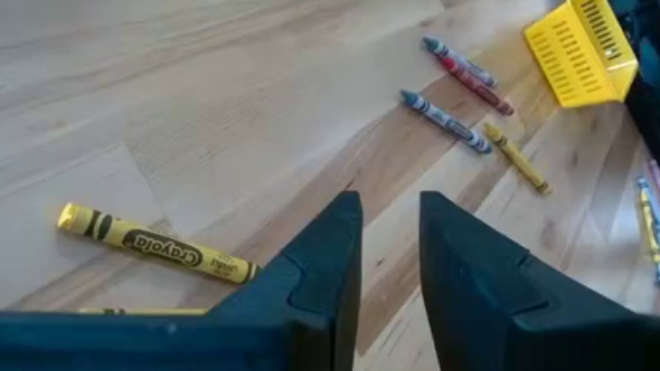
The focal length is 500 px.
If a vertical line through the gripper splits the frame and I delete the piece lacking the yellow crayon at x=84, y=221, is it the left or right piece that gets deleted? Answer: right
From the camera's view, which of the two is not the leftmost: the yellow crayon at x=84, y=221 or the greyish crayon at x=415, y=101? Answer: the greyish crayon
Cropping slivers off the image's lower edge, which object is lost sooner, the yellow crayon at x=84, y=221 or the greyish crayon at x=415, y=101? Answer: the yellow crayon
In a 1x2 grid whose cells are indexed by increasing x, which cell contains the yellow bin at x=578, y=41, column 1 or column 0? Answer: column 1
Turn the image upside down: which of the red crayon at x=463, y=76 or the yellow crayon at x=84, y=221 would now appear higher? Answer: the yellow crayon
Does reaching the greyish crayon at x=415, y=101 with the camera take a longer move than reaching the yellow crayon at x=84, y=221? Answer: yes
